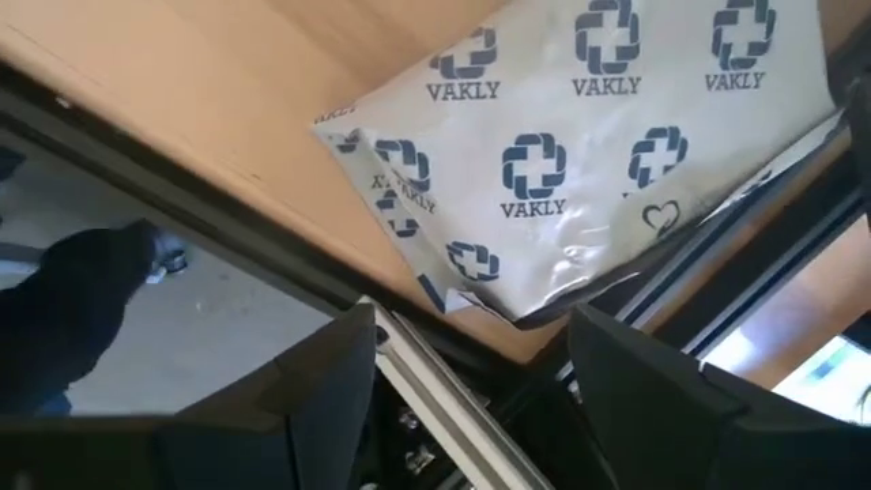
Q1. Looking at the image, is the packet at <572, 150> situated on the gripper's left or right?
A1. The answer is right.

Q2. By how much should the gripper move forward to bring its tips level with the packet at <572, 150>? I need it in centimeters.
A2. Something like 6 cm.

